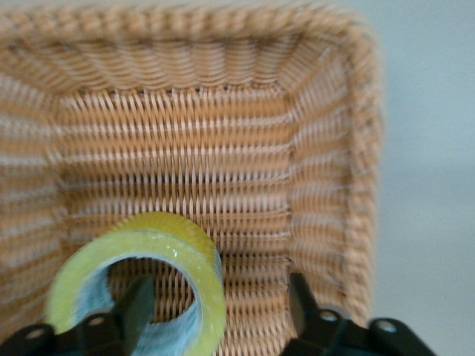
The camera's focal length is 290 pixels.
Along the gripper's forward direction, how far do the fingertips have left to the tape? 9 mm or so.
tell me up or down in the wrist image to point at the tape I'd say up.
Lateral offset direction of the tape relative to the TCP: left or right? That's left.
